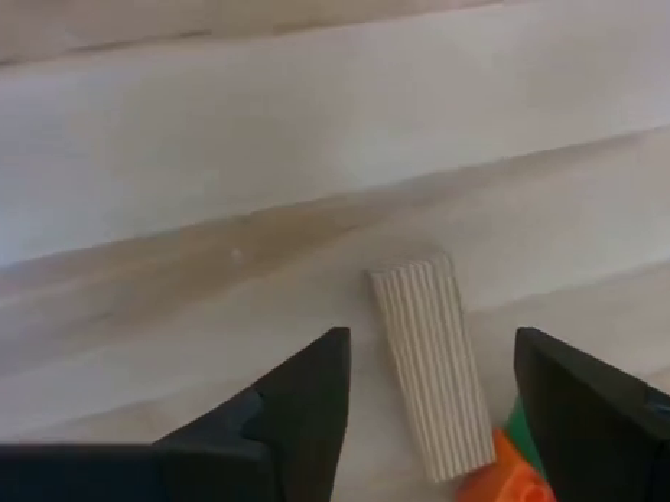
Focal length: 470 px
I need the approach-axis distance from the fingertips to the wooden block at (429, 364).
2.6 centimeters
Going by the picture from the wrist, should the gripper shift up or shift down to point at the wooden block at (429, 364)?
Down
